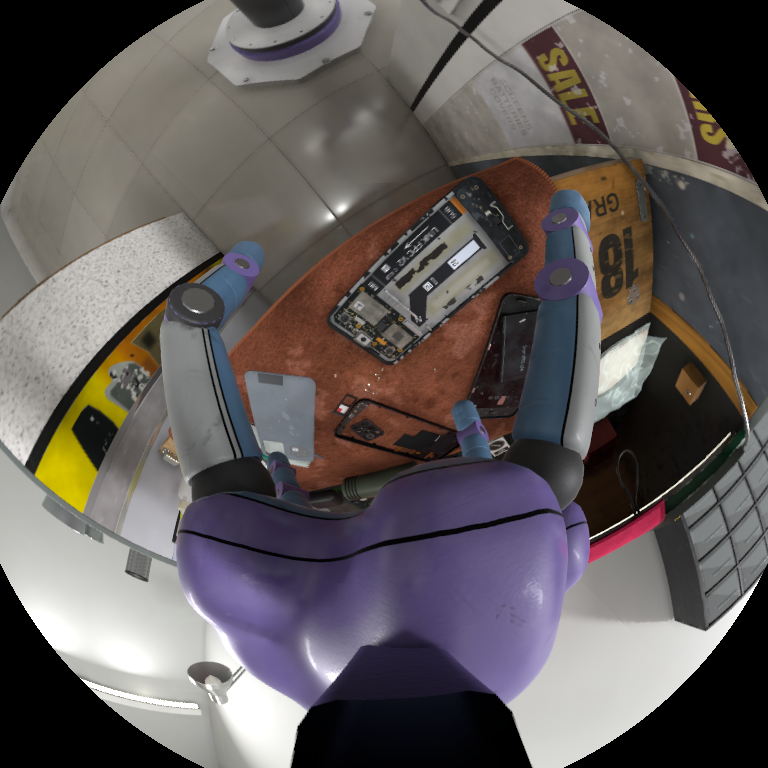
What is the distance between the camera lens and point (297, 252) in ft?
2.52

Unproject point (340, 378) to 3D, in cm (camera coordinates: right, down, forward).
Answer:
(-4.1, -0.5, 24.1)

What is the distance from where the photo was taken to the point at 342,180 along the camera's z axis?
2.000 ft

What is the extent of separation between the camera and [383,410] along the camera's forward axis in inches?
10.85

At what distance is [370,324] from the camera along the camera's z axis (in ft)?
0.65

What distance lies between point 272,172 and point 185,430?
90.3cm

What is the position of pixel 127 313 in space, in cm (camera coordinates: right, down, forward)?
(-58.5, -16.1, 35.5)

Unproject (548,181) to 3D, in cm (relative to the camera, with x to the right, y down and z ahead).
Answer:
(11.9, -14.7, 11.6)

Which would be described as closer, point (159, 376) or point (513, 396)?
point (513, 396)

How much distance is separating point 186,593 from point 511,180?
0.25 m

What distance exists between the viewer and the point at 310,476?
1.247ft

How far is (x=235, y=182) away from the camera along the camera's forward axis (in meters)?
0.55

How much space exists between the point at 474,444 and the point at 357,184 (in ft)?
2.67

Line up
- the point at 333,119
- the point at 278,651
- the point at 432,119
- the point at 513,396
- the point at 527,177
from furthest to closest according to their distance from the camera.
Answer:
the point at 333,119, the point at 432,119, the point at 513,396, the point at 527,177, the point at 278,651

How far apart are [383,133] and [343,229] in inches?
14.02

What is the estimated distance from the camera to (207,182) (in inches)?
20.68

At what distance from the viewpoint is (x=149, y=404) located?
366 mm

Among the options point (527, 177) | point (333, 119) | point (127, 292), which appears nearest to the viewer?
point (527, 177)

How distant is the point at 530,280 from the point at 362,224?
2.369 ft

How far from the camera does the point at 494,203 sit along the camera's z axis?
0.13 metres

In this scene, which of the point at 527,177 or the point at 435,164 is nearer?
the point at 527,177

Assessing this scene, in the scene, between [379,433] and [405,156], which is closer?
[379,433]

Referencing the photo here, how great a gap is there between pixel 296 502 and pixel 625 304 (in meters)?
0.37
